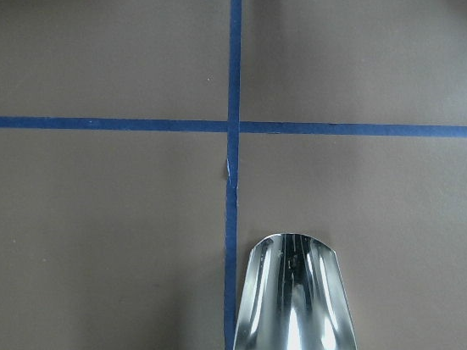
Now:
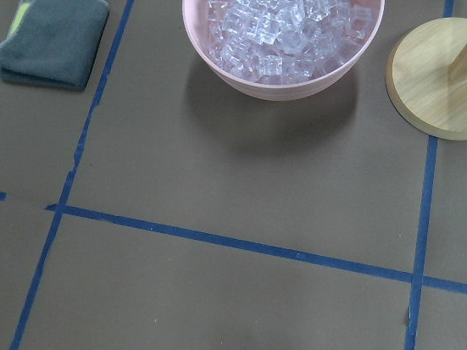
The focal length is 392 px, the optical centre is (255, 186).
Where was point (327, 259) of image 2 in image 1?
[127, 122]
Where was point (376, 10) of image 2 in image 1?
out of view
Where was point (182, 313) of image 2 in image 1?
out of view
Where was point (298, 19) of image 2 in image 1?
out of view
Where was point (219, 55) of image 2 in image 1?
out of view
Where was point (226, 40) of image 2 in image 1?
out of view
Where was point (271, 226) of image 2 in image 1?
[53, 94]
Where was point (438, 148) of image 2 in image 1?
out of view
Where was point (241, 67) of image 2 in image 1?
out of view
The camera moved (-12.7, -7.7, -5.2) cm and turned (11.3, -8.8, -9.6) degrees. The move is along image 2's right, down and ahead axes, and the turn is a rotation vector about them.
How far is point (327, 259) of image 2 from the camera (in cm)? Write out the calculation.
In image 1: (127, 122)
Lens distortion: small
Without the rotation = (127, 122) rotated by (-11.3, 8.8, 9.6) degrees = (198, 186)
Parallax in x = 198 - 327 = -129 px
Pixels from centre = 198 - 255 = -57 px
Depth = (focal length × move right - pixels from centre × move ahead) / parallax = (392 × (-12.7) - (-57) × (-5.2)) / (-129) = (-4978.4 - 296.4) / (-129) = -5274.8 / (-129) = 40.9 cm
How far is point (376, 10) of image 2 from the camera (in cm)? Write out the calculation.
In image 1: out of view, so can't triangulate
Depth by eye ≈ 38.2 cm
